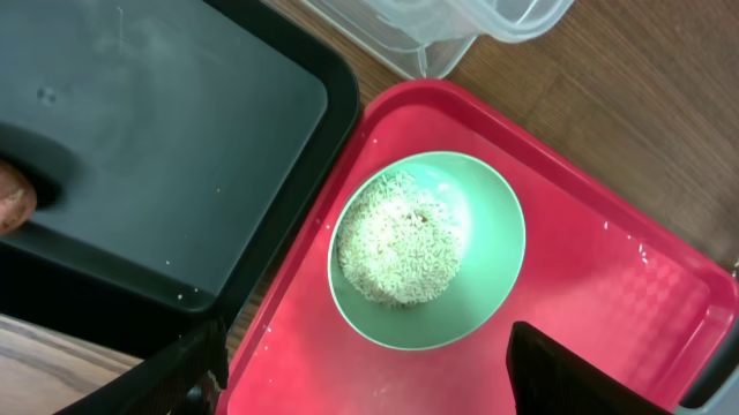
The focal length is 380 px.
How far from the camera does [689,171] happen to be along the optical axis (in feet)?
1.006

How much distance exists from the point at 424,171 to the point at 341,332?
0.127 m

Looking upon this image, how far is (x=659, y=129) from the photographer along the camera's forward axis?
0.945ft

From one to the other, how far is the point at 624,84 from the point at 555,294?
6.56 inches

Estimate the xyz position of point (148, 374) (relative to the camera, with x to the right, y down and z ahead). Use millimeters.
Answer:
(-39, 29, 66)

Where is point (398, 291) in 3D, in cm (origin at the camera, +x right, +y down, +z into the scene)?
(1.9, 5.4, 24.5)

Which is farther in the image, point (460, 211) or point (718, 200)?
point (718, 200)

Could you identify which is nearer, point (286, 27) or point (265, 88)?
point (286, 27)

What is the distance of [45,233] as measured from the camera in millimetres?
202

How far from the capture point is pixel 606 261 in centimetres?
30.6

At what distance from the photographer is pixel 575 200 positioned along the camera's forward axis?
28.1cm

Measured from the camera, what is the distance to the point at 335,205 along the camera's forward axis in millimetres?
236

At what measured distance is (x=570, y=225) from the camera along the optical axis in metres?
0.287

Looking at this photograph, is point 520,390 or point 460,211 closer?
point 520,390

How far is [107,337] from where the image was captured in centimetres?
19.2

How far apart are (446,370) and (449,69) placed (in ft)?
0.736

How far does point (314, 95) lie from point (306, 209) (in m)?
0.067

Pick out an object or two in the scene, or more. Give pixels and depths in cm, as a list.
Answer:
- green bowl (492,254): 24.0 cm
- black bin (150,150): 20.4 cm
